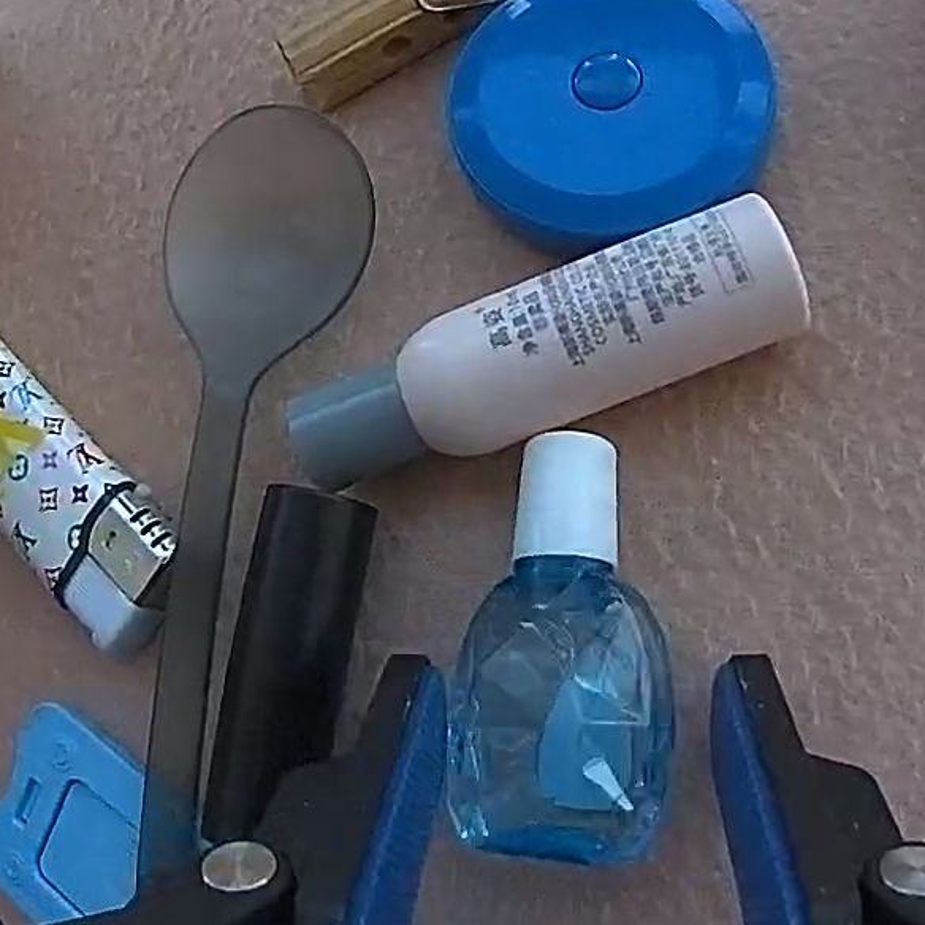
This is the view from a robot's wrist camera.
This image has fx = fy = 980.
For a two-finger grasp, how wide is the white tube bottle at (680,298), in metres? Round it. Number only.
0.02
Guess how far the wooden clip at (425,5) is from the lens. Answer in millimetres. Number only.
147
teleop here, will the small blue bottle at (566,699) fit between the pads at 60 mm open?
Yes.
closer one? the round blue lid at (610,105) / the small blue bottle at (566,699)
small blue bottle
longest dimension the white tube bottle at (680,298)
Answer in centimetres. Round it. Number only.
7
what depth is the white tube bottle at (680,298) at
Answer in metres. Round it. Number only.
0.12
